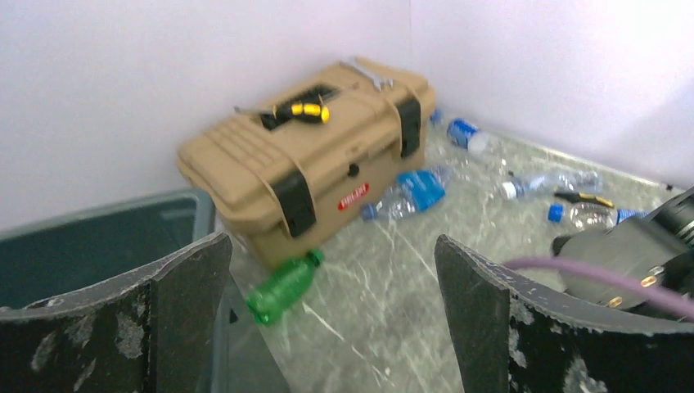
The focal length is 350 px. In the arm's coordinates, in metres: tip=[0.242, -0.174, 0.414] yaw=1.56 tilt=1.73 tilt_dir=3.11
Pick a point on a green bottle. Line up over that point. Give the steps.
Green bottle: pixel (282, 286)
Where the gripper would land: below the image
Error right in the image ≈ -0.150 m
Error up in the image ≈ 0.226 m
Image right, in the arm's axes = (cos(yaw), sin(yaw)) = (cos(1.56), sin(1.56)) = (0.011, 1.000)
Image up, in the arm's axes = (-sin(yaw), cos(yaw)) = (-1.000, 0.011)
Move = error right × image right + error up × image up = -0.150 × (0.011, 1.000) + 0.226 × (-1.000, 0.011) = (-0.228, -0.148) m
Goal = tip + move = (0.242, -0.174) + (-0.228, -0.148) = (0.014, -0.322) m
Distance to move = √((-0.228)² + (-0.148)²) = 0.272 m
Lined up before moving (within 0.02 m)? 0.272 ≥ 0.02, so no
